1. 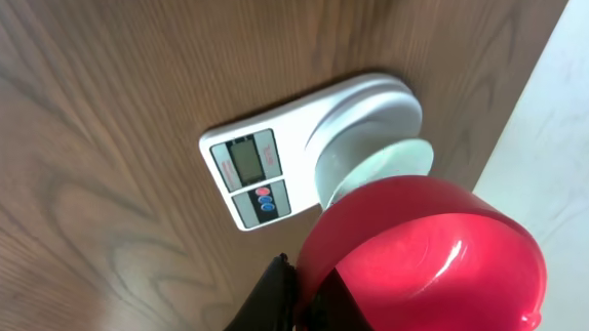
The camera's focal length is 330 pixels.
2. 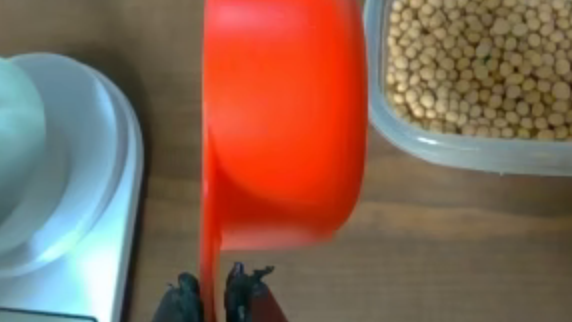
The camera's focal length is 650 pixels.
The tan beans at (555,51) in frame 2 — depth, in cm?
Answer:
31.7 centimeters
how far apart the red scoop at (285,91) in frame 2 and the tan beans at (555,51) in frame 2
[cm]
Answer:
25.7 centimeters
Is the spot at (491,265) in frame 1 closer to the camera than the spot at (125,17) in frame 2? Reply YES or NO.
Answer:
YES
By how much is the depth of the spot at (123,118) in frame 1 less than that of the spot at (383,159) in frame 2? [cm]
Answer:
13.0 centimeters
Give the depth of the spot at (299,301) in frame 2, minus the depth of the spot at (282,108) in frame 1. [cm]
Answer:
6.8 centimeters
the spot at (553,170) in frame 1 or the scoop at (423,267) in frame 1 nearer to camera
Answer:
the scoop at (423,267) in frame 1
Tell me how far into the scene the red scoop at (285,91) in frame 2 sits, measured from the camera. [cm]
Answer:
9.6 centimeters
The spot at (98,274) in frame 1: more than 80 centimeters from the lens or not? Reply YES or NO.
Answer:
NO
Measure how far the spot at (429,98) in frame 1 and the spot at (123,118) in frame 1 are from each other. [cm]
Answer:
32.6 centimeters
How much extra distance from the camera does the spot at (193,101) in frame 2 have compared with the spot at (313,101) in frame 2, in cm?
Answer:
30.9 centimeters
